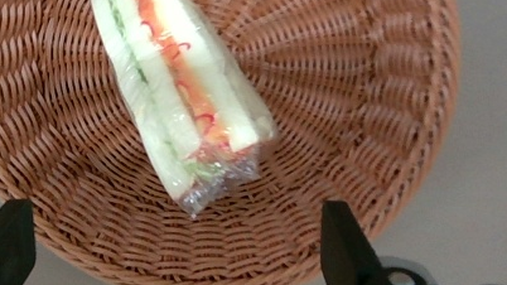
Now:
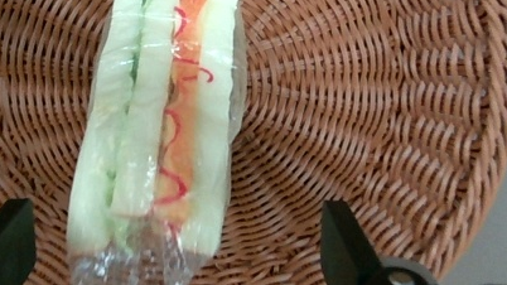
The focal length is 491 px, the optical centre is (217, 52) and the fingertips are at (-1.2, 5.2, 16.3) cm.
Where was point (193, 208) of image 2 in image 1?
[225, 122]
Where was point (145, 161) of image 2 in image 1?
[179, 118]
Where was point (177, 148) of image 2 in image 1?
[194, 98]
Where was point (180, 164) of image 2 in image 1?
[202, 105]
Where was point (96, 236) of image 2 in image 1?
[182, 179]
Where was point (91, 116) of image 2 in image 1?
[135, 119]
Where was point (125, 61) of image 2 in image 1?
[132, 75]
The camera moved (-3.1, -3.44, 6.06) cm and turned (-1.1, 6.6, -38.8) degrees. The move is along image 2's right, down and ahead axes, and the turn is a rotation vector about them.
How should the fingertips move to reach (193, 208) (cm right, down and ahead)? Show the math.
Match in image 1: (225, 122)
Lens distortion: small
Corrected for the turn = (225, 122) rotated by (1.1, -6.6, 38.8) degrees = (130, 85)
Disparity in y = 85 - 208 = -123 px
Pixels from centre = 85 - 52 = 33 px
Depth = (focal length · move down - pixels from centre · move ahead) / disparity = (491 · (-3.44) - 33 · 6.06) / (-123) = (-1689.04 - 199.98) / (-123) = -1889.02 / (-123) = 15.4 cm
Right of the camera = (x - centre x) · depth / focal length = (193 - 217) · 15.4 / 491 = -0.8 cm
Down from the camera = (y - centre y) · depth / focal length = (208 - 52) · 15.4 / 491 = 4.9 cm
Offset = (right, down, depth) - fingertips = (-0.8, 4.9, 15.4) - (-1.2, 5.2, 16.3) = (0.4, -0.3, -0.9) cm
Between the fingers? yes
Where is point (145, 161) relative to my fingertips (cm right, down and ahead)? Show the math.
Match in image 1: (179, 118)
Lens distortion: small
Corrected for the turn = (179, 118) rotated by (1.1, -6.6, 38.8) degrees = (95, 53)
Disparity in y = 53 - 161 = -108 px
Pixels from centre = 53 - 52 = 1 px
Depth = (focal length · move down - pixels from centre · move ahead) / disparity = (491 · (-3.44) - 1 · 6.06) / (-108) = (-1689.04 - 6.06) / (-108) = -1695.1 / (-108) = 15.7 cm
Right of the camera = (x - centre x) · depth / focal length = (145 - 217) · 15.7 / 491 = -2.3 cm
Down from the camera = (y - centre y) · depth / focal length = (161 - 52) · 15.7 / 491 = 3.5 cm
Offset = (right, down, depth) - fingertips = (-2.3, 3.5, 15.7) - (-1.2, 5.2, 16.3) = (-1.1, -1.7, -0.6) cm
Between the fingers? no
